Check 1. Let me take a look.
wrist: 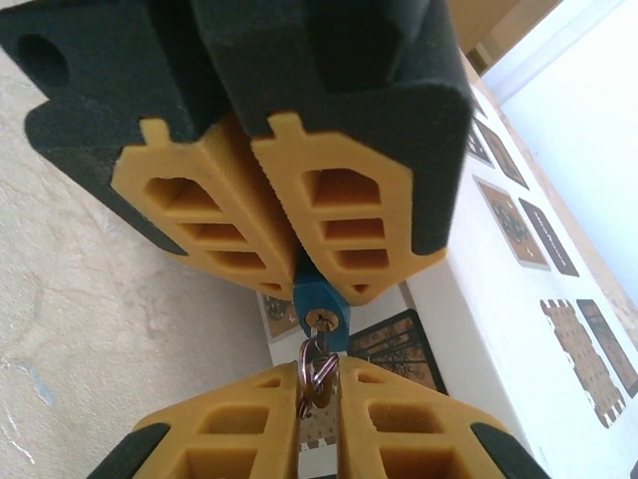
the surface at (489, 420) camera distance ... 6.5 centimeters
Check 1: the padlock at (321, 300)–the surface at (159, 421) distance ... 3.9 centimeters
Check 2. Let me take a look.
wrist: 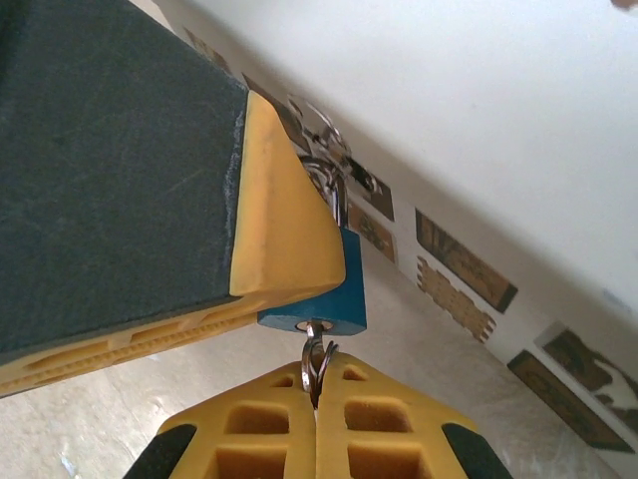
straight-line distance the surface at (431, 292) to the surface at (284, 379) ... 7.0 centimeters
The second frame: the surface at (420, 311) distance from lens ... 13.9 centimeters
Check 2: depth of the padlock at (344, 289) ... 8.7 centimeters
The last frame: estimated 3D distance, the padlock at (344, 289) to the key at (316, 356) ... 1.6 centimeters
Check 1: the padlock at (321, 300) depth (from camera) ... 8.8 centimeters
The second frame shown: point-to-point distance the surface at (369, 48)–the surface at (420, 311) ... 8.9 centimeters
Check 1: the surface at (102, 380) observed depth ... 14.5 centimeters
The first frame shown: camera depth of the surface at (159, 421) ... 6.5 centimeters
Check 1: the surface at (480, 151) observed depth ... 18.6 centimeters
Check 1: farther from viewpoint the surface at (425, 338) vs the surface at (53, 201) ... the surface at (53, 201)
